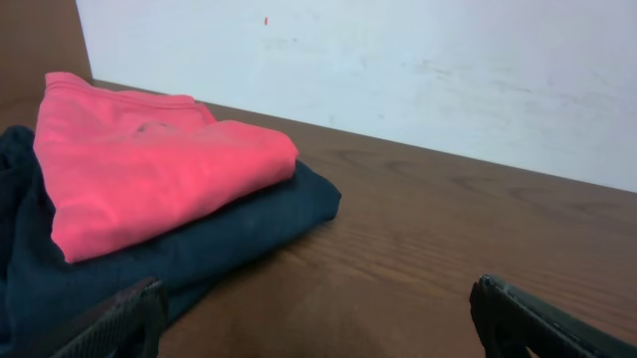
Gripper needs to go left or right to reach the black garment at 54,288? left
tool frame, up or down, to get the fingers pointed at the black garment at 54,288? down
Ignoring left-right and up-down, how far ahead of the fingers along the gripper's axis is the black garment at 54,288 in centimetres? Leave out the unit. 5.8
